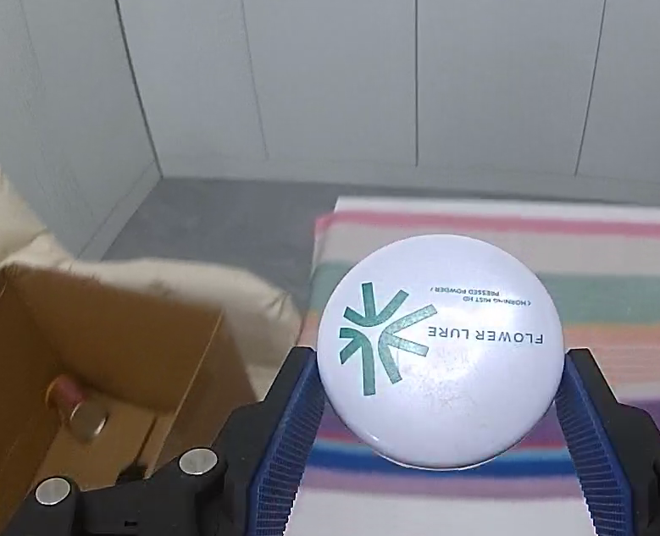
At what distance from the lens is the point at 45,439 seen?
22.11 inches

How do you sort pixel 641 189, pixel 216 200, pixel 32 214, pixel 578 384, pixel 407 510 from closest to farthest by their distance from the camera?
pixel 578 384 < pixel 407 510 < pixel 32 214 < pixel 641 189 < pixel 216 200

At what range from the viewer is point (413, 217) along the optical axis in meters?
0.742

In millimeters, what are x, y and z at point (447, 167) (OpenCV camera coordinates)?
(339, -293, 1466)

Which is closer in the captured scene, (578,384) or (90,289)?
(578,384)

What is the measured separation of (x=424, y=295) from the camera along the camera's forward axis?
11.0cm

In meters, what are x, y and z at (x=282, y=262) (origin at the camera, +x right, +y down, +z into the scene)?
(-0.127, -0.015, 1.388)

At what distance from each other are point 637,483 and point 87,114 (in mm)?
1549

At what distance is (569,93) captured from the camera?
120.4cm

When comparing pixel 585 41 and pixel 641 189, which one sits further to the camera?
pixel 641 189

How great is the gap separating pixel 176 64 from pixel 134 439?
120.7 centimetres

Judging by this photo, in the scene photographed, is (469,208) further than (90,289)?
Yes

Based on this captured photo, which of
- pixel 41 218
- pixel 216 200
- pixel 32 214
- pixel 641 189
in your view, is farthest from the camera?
pixel 216 200

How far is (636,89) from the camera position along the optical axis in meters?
1.132

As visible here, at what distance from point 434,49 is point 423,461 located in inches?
50.93

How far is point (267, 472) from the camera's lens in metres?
0.080

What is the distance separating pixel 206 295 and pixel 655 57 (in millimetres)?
1203

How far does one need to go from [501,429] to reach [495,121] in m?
1.361

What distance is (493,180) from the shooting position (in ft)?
4.781

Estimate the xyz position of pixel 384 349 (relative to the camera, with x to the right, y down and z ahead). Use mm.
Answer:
(11, 17, 108)

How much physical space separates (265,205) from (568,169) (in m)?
0.907

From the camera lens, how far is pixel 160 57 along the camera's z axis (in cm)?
143.6

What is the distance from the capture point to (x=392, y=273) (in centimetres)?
11.6
